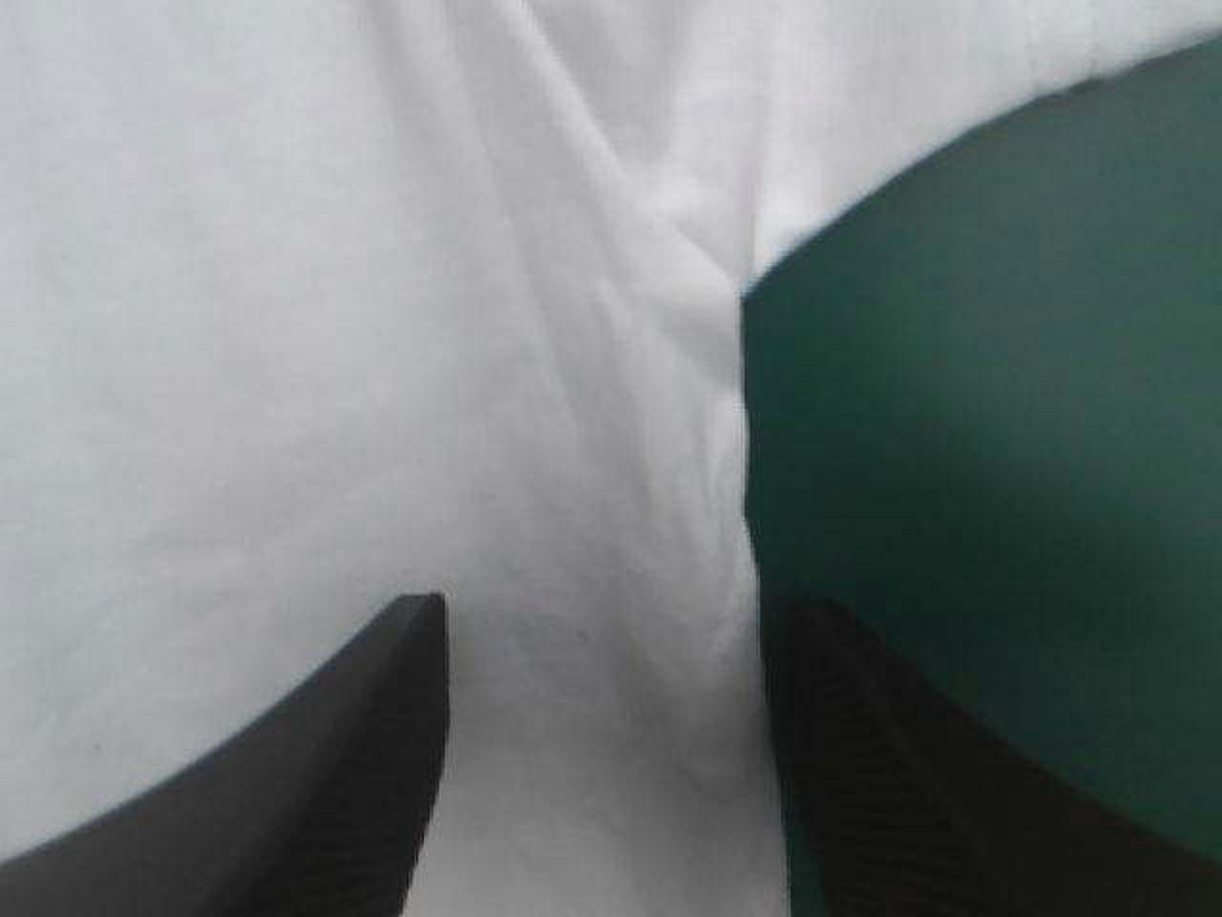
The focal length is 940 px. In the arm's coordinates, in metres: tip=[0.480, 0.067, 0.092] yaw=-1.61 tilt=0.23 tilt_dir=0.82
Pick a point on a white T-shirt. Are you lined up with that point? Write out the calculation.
White T-shirt: at (375, 281)
Spot straight below the gripper: (623, 651)
Offset right in the picture ~ -0.032 m
Offset up in the picture ~ 0.048 m
Picture right, in the arm's axes = (cos(yaw), sin(yaw)) = (cos(-1.61), sin(-1.61)) = (-0.039, -0.999)
Picture up, in the arm's axes = (-sin(yaw), cos(yaw)) = (0.999, -0.039)
Move = offset right * picture right + offset up * picture up = -0.032 * (-0.039, -0.999) + 0.048 * (0.999, -0.039) = (0.049, 0.030) m
Target = tip + move = (0.480, 0.067) + (0.049, 0.030) = (0.529, 0.097) m
Length of the move = sqrt(0.049**2 + 0.030**2) = 0.057 m
Lined up (within 0.02 m)? 0.057 >= 0.02, so no
